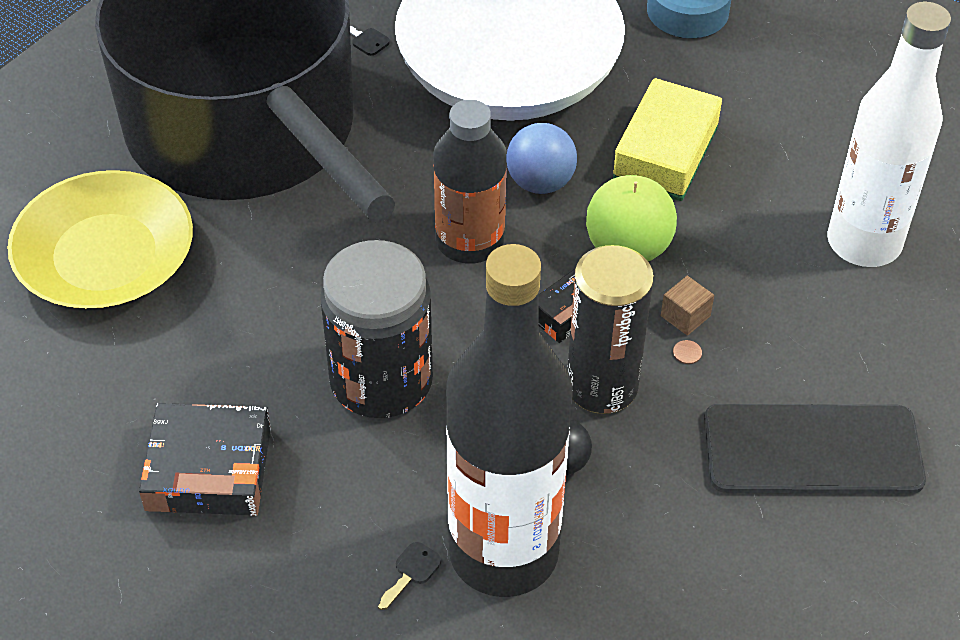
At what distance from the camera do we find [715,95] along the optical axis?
141.8cm

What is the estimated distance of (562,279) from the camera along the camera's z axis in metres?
1.26

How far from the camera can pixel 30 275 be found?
1.27 meters

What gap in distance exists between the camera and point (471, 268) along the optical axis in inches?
51.02

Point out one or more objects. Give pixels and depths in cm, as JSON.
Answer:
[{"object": "bottle", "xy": [507, 438], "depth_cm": 96.9}, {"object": "phone", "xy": [813, 448], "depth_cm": 118.3}]

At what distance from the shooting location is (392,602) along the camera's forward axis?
1.11m

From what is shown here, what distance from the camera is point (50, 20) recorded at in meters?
2.54

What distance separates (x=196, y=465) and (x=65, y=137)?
376mm

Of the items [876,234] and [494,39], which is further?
[494,39]

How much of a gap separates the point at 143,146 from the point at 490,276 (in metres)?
0.52

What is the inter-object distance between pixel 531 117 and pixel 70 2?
4.666ft

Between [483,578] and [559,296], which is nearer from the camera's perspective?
[483,578]

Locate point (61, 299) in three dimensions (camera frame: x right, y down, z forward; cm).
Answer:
(-31.6, -1.5, 124.9)

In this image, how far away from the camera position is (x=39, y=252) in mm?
1291

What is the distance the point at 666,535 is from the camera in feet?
3.76

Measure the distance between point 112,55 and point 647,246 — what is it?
1.522 ft

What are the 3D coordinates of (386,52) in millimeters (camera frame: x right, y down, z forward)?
(-82, -234, 1449)

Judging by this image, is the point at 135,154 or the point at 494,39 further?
the point at 494,39
